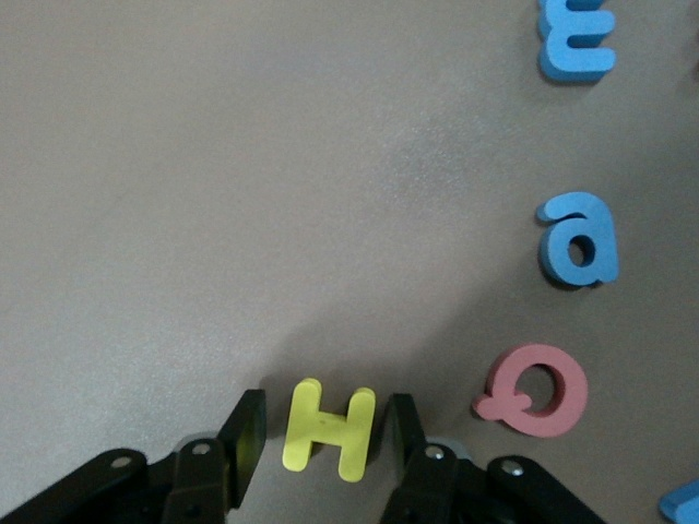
The depth of the point at 87,128 is seventeen centimetres.
The actual distance between the point at 95,109 and the point at 333,369 is close to fourteen centimetres.
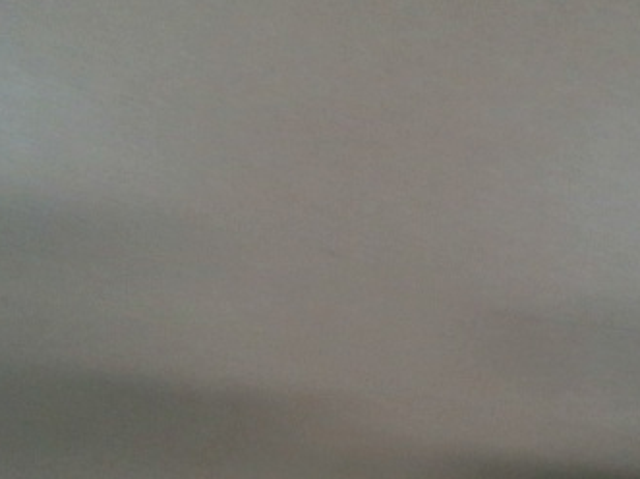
The depth of the point at 476,379 is twenty-nine centimetres.
The actual distance between the point at 103,167 and the point at 540,292 is close to eighteen centimetres.
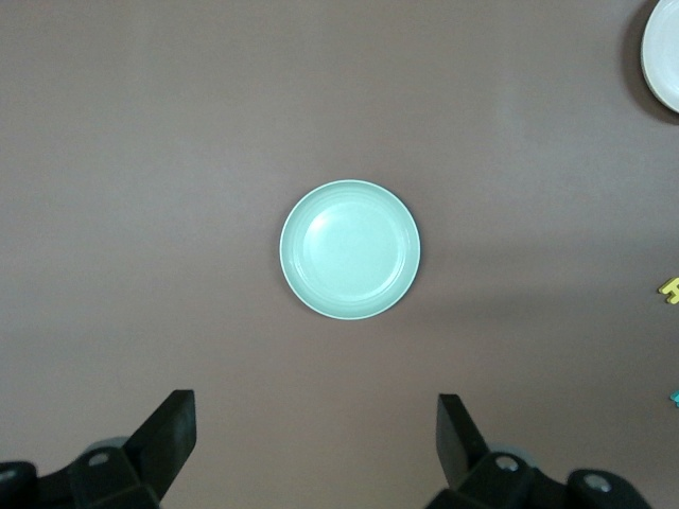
The depth of the point at 589,53 is fifty-eight centimetres.
The actual distance between the point at 112,139 and the point at 59,117 is close to eight centimetres.
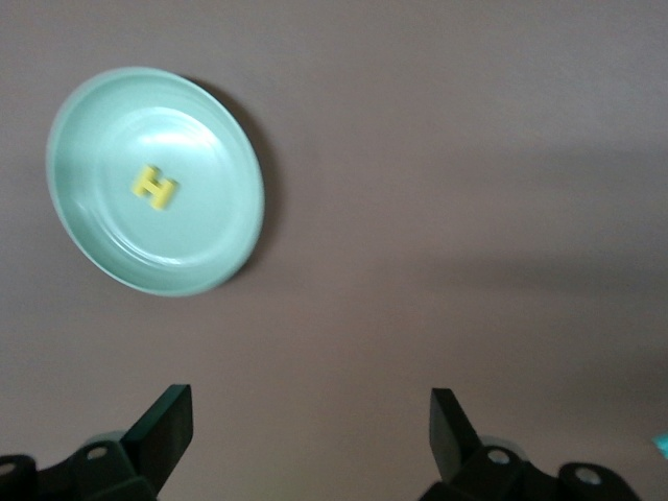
The depth of the point at 33,387 is forty-seven centimetres.
The actual distance between the point at 207,154 and the point at 33,387 is close to thirty-six centimetres.
